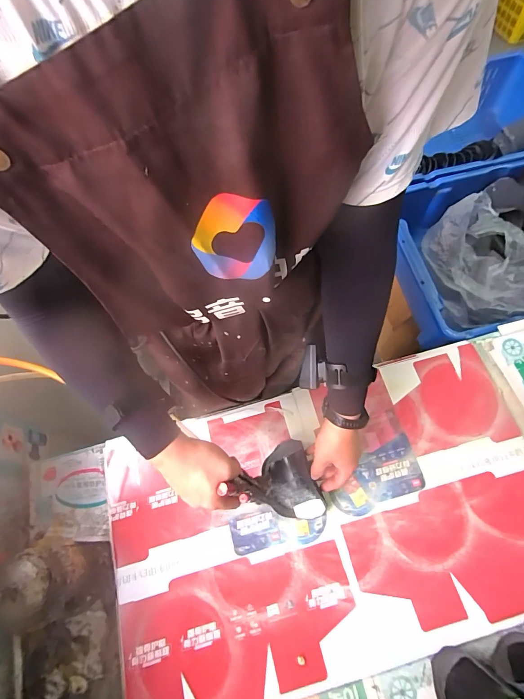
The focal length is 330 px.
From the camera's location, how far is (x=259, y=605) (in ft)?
1.85

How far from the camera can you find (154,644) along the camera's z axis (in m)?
0.56

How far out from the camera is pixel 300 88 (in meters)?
0.20

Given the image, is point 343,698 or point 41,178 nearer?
point 41,178

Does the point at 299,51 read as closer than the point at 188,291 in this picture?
Yes

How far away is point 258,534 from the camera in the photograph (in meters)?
0.60

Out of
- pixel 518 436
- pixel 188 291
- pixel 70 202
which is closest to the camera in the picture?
pixel 70 202

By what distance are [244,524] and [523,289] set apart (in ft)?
2.79

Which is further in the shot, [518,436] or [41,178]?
[518,436]

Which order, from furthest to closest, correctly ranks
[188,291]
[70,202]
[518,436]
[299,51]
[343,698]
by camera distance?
[518,436], [343,698], [188,291], [70,202], [299,51]

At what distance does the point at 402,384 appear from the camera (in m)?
0.68

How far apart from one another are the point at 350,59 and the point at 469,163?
3.341ft

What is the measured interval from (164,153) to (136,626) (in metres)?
0.72

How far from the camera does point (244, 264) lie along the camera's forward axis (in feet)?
0.93

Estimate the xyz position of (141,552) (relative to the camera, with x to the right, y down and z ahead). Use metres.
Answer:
(-0.219, 0.368, 0.602)

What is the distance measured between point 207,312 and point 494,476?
0.62 meters

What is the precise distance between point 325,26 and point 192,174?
0.11 metres

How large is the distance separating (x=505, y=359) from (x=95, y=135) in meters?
0.80

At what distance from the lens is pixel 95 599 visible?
1.924 ft

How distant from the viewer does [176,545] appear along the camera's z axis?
60.7cm

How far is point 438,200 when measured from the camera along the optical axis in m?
0.91

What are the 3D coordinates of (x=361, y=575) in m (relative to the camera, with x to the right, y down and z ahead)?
(0.172, 0.391, 0.568)

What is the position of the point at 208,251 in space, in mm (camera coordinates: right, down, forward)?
(-42, -77, 264)
